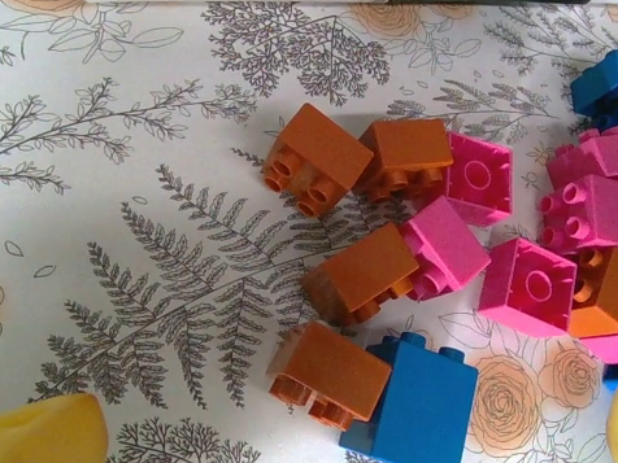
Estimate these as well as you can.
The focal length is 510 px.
Carrying the pink brick at pixel (527,287) to the orange-brown brick at pixel (317,161) means a horizontal move to the left in the frame.
To place the orange-brown brick at pixel (317,161) at the blue brick at pixel (414,431), the robot would have to move it horizontally to the right in the image.
best vertical move in the frame to get closer to the orange-brown brick at pixel (317,161): up
For the pink brick at pixel (527,287) versus the blue brick at pixel (414,431) in the camera frame, the vertical direction is up.
